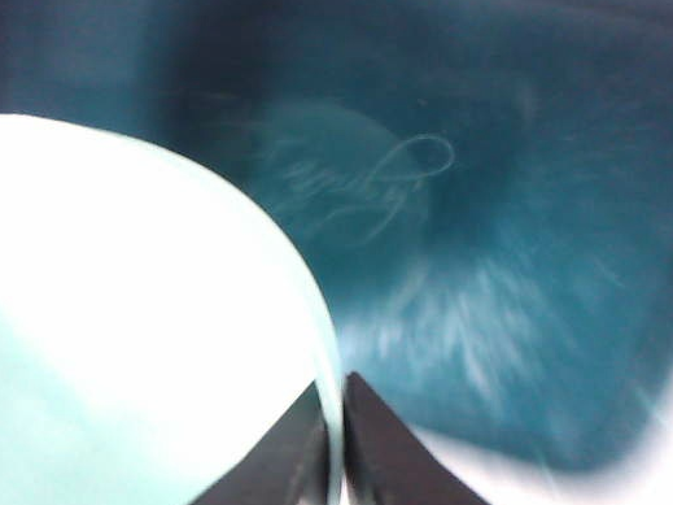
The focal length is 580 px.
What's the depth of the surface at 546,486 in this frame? 21.1 cm
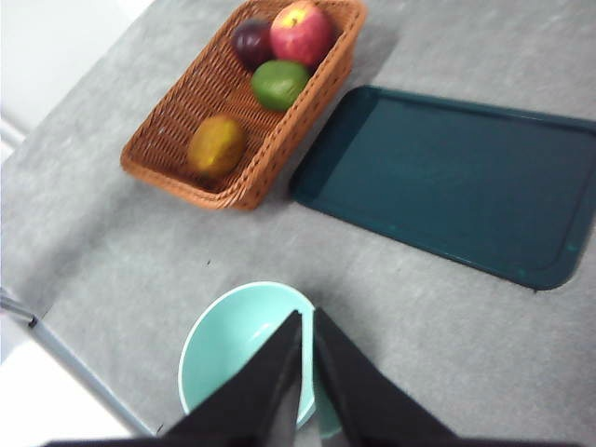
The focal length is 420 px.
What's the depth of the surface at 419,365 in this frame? 32.0 cm
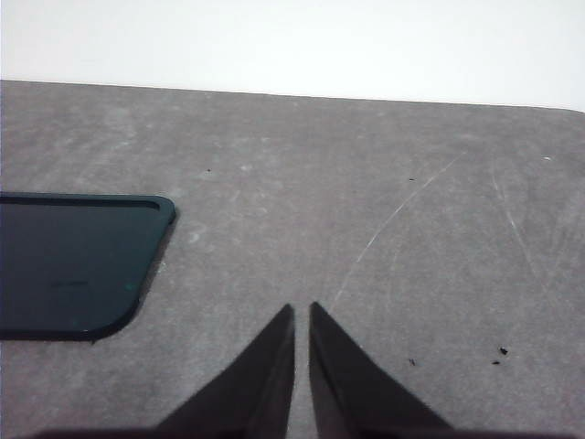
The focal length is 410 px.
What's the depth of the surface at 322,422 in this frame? 10.2 cm
